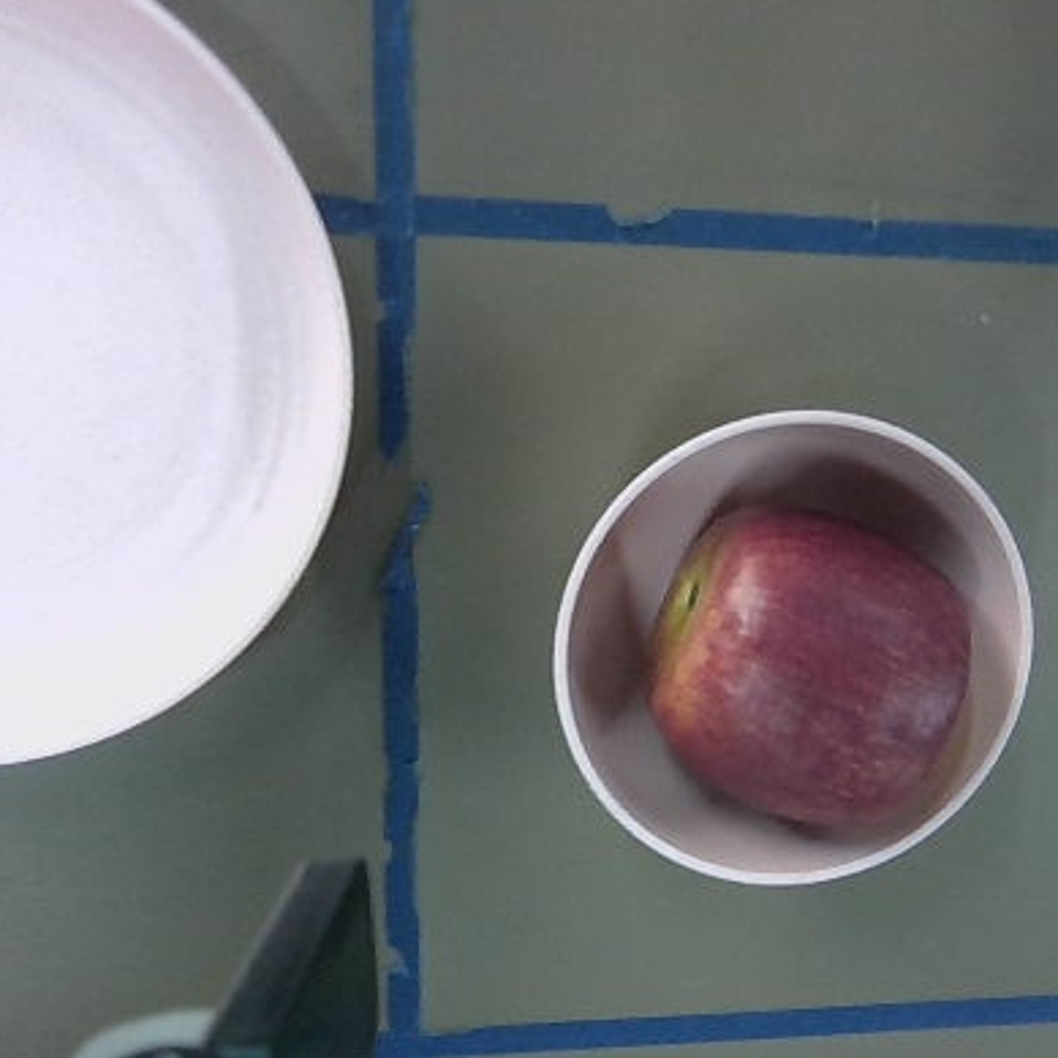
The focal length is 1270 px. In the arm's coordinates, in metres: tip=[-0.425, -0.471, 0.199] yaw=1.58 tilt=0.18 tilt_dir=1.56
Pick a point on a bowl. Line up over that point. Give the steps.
Bowl: at (583, 724)
Spot straight below the gripper: (602, 603)
Error right in the image ≈ -0.007 m
Error up in the image ≈ -0.027 m
Image right, in the arm's axes = (cos(yaw), sin(yaw)) = (cos(1.58), sin(1.58)) = (-0.009, 1.000)
Image up, in the arm's axes = (-sin(yaw), cos(yaw)) = (-1.000, -0.009)
Move = error right × image right + error up × image up = -0.007 × (-0.009, 1.000) + (-0.027) × (-1.000, -0.009) = (0.027, -0.007) m
Target = tip + move = (-0.425, -0.471) + (0.027, -0.007) = (-0.398, -0.478) m
Distance to move = √(0.027² + (-0.007)²) = 0.028 m
Lined up already (within 0.02 m)? 0.028 ≥ 0.02, so no
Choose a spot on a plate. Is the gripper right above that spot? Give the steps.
Plate: at (12, 346)
Spot straight below the gripper: (602, 603)
Error right in the image ≈ -0.141 m
Error up in the image ≈ 0.065 m
Image right, in the arm's axes = (cos(yaw), sin(yaw)) = (cos(1.58), sin(1.58)) = (-0.009, 1.000)
Image up, in the arm's axes = (-sin(yaw), cos(yaw)) = (-1.000, -0.009)
Move = error right × image right + error up × image up = -0.141 × (-0.009, 1.000) + 0.065 × (-1.000, -0.009) = (-0.064, -0.142) m
Target = tip + move = (-0.425, -0.471) + (-0.064, -0.142) = (-0.489, -0.613) m
Distance to move = √((-0.064)² + (-0.142)²) = 0.156 m
Lined up (within 0.02 m)? 0.156 ≥ 0.02, so no
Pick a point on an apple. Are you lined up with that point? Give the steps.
Apple: at (811, 667)
Spot straight below the gripper: (602, 603)
Error right in the image ≈ 0.044 m
Error up in the image ≈ -0.009 m
Image right, in the arm's axes = (cos(yaw), sin(yaw)) = (cos(1.58), sin(1.58)) = (-0.009, 1.000)
Image up, in the arm's axes = (-sin(yaw), cos(yaw)) = (-1.000, -0.009)
Move = error right × image right + error up × image up = 0.044 × (-0.009, 1.000) + (-0.009) × (-1.000, -0.009) = (0.009, 0.044) m
Target = tip + move = (-0.425, -0.471) + (0.009, 0.044) = (-0.416, -0.427) m
Distance to move = √(0.009² + 0.044²) = 0.045 m
Lined up (within 0.02 m)? 0.045 ≥ 0.02, so no
